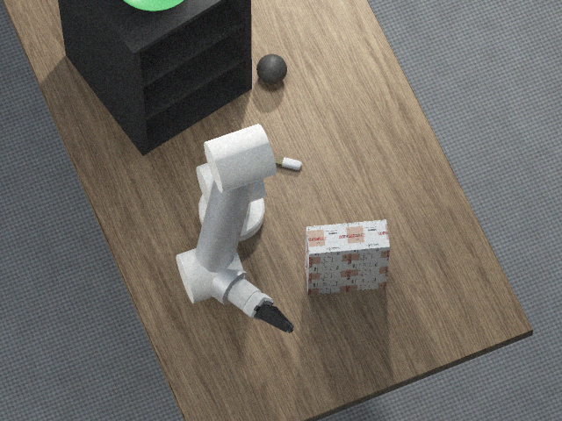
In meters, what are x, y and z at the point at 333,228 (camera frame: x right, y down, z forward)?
(0.107, 0.037, 5.352)

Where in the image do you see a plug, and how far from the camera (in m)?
[288, 162], 5.633 m

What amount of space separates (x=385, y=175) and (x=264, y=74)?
345 millimetres

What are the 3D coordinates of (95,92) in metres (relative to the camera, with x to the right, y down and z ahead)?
(-0.405, -0.257, 5.711)

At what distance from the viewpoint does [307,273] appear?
214.39 inches

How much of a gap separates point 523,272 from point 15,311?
1.247m

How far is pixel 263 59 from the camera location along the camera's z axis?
5.689 m

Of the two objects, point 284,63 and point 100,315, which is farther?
point 100,315

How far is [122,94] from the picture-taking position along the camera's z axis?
550.4 cm

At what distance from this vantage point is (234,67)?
224.07 inches

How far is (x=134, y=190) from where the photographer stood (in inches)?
221.20

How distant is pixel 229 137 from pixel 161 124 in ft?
1.622

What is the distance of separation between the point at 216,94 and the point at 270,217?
0.311 metres

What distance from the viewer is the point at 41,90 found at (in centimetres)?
572.5

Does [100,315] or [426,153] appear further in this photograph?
[100,315]

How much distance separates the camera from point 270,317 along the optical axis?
210.66 inches

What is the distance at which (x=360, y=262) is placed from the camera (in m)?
5.391
